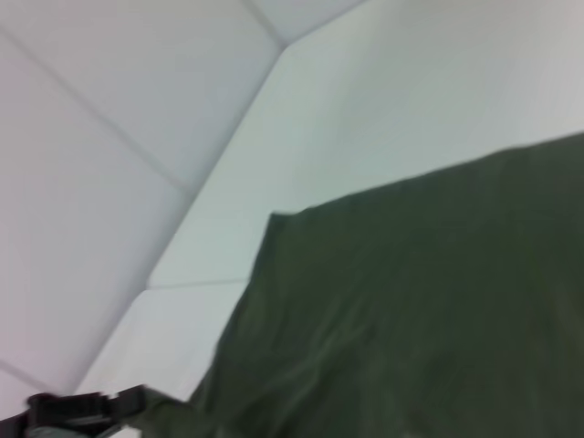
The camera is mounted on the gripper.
Input: Which is farther from the spot the photo was taken from, pixel [272, 118] or the shirt at [411, 319]?
Output: pixel [272, 118]
Input: Could you estimate how far pixel [568, 181] is from the camera? Answer in cm.
Output: It's about 43.9 cm away.
Input: closer to camera: pixel [515, 271] or pixel [483, 113]?
Output: Closer: pixel [515, 271]
